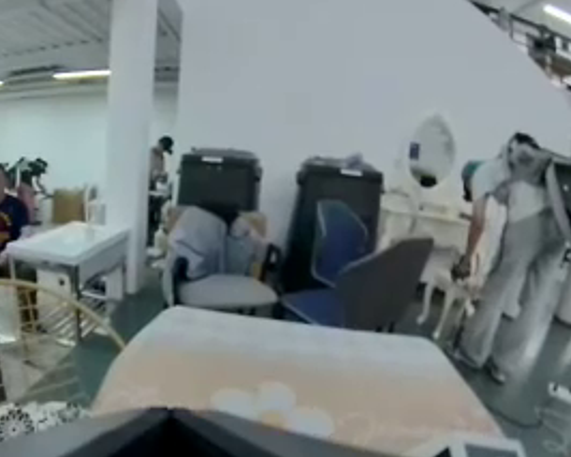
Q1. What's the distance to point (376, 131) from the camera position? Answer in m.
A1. 2.849 m

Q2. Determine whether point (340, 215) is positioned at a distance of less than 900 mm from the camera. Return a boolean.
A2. false

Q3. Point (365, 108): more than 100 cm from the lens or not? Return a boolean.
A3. true

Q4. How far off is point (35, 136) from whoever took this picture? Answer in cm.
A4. 409.9 cm

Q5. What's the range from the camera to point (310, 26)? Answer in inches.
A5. 103.1 in

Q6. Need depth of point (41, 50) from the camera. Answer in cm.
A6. 328.1 cm

